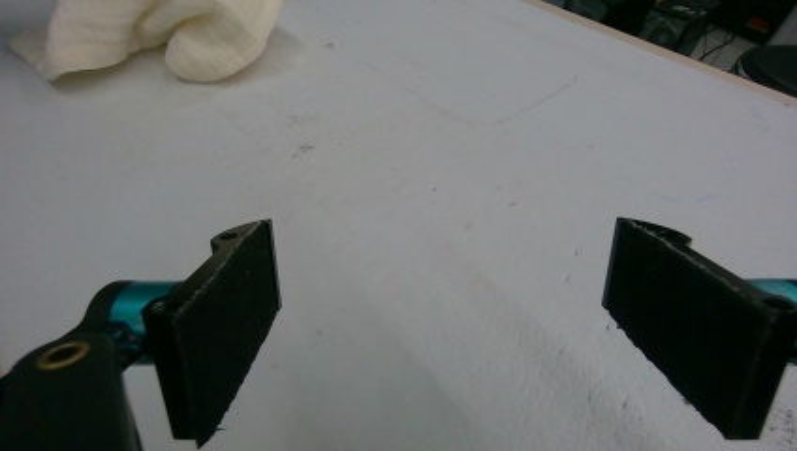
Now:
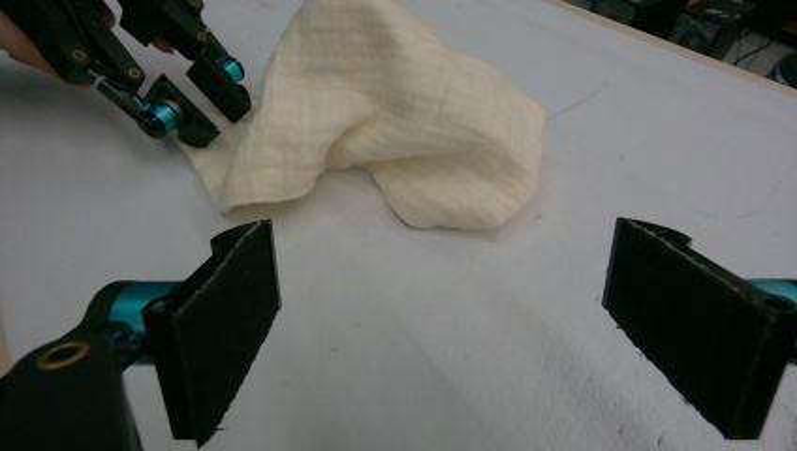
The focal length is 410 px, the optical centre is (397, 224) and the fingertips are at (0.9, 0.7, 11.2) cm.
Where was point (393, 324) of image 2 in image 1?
[376, 307]
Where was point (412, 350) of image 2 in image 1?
[394, 332]
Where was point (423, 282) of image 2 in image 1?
[403, 268]
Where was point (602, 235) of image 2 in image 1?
[574, 220]
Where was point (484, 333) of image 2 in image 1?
[461, 313]
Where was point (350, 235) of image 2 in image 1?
[332, 225]
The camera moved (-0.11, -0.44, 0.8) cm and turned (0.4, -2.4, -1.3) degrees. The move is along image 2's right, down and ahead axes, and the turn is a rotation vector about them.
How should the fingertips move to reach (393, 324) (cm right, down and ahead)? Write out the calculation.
Match in image 1: (376, 307)
Lens distortion: small
With the camera's turn undone = (376, 307) rotated by (-0.4, 2.4, 1.3) degrees = (391, 310)
Disparity in y = 310 - 324 = -14 px
Pixels from centre = 310 - 224 = 86 px
Depth = (focal length × move down - pixels from centre × move ahead) / disparity = (410 × (-0.44) - 86 × 0.8) / (-14) = (-180.4 - 68.8) / (-14) = -249.2 / (-14) = 17.8 cm
Right of the camera = (x - centre x) × depth / focal length = (393 - 397) × 17.8 / 410 = -0.2 cm
Down from the camera = (y - centre y) × depth / focal length = (324 - 224) × 17.8 / 410 = 4.3 cm
From the fingertips = (right, down, depth) - fingertips = (-0.2, 4.3, 17.8) - (0.9, 0.7, 11.2) = (-1.1, 3.6, 6.6) cm
Between the fingers? no
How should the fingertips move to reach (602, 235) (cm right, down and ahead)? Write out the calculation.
Match in image 1: (574, 220)
Lens distortion: small
With the camera's turn undone = (574, 220) rotated by (-0.4, 2.4, 1.3) degrees = (595, 227)
Disparity in y = 227 - 235 = -8 px, too small to triangulate
Estimated depth ≈ 21.1 cm
Right of the camera = (x - centre x) × depth / focal length = (602 - 397) × 21.1 / 410 = 10.6 cm
Down from the camera = (y - centre y) × depth / focal length = (235 - 224) × 21.1 / 410 = 0.6 cm
From the fingertips = (right, down, depth) - fingertips = (10.6, 0.6, 21.1) - (0.9, 0.7, 11.2) = (9.7, -0.1, 9.9) cm
Between the fingers? no
